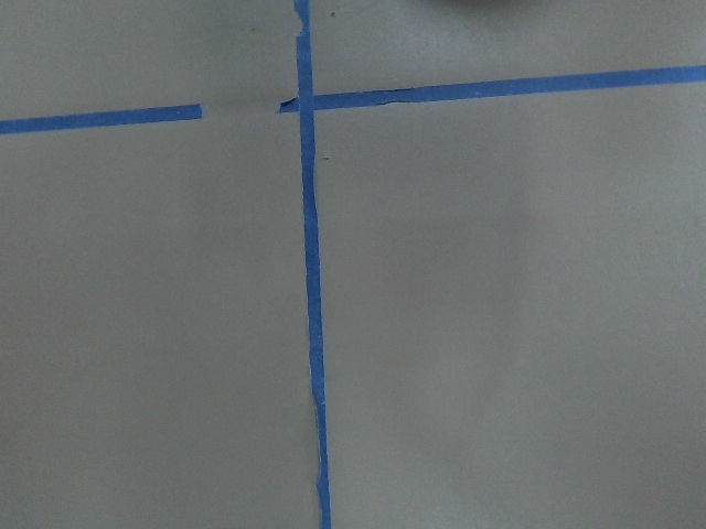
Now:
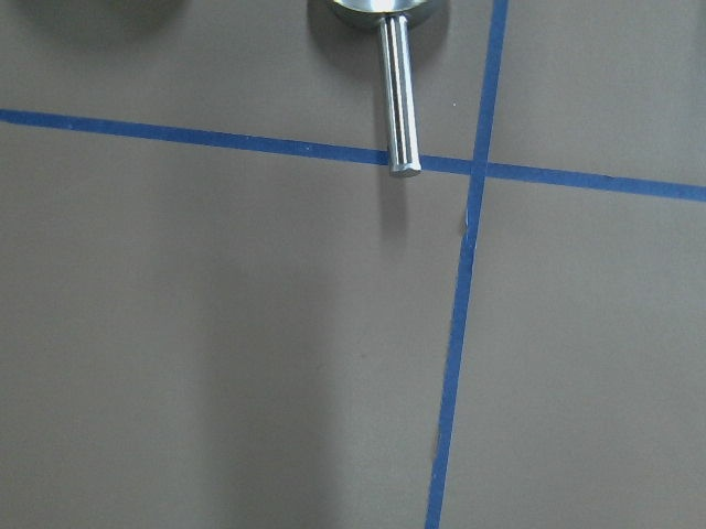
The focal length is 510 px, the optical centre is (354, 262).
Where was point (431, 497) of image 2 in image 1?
out of view
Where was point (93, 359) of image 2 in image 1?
[538, 343]
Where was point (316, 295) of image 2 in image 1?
out of view
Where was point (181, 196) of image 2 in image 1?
[613, 147]
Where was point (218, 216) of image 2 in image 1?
[660, 161]
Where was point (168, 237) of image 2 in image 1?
[605, 194]
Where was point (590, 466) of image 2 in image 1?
out of view
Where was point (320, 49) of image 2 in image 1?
out of view
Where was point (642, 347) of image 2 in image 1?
out of view
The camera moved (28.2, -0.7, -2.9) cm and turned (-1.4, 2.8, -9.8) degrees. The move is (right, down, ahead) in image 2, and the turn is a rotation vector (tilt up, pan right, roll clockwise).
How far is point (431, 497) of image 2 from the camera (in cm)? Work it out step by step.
In image 1: out of view, so can't triangulate
Depth ≈ 35.9 cm
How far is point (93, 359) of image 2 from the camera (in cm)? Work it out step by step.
In image 1: (538, 343)
Lens distortion: small
Corrected for the turn = (538, 343) rotated by (1.4, -2.8, 9.8) degrees = (495, 357)
Disparity in x = 495 - 93 = 402 px
Pixels from centre = 495 - 354 = 141 px
Depth = (focal length · move right - pixels from centre · move ahead) / disparity = (510 · 28.2 - 141 · (-2.9)) / 402 = (14382 - (-408.9)) / 402 = 14790.9 / 402 = 36.8 cm
